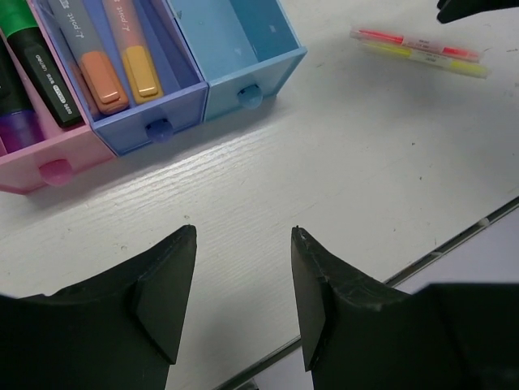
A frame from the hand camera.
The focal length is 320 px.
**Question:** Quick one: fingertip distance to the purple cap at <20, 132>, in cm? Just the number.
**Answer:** 19.0

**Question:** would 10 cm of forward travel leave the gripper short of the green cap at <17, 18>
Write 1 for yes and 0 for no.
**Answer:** 1

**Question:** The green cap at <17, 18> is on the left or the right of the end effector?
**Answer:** left

